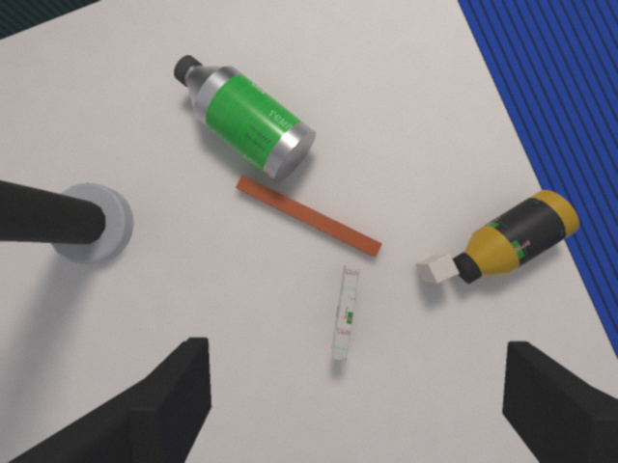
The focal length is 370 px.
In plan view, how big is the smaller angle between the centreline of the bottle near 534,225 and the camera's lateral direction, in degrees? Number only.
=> 32
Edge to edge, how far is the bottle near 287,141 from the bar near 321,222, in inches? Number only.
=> 0.4
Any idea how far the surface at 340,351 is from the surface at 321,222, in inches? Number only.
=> 5.3
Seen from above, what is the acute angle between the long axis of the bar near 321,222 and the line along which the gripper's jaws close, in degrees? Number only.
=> 26
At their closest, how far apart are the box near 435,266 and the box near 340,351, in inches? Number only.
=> 2.5
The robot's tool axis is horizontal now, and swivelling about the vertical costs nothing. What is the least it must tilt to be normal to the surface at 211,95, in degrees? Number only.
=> 73
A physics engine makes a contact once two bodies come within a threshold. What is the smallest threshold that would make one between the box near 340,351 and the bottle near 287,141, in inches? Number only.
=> 4.4
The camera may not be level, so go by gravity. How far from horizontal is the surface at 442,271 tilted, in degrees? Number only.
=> 0
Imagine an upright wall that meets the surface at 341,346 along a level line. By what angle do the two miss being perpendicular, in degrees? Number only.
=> 0
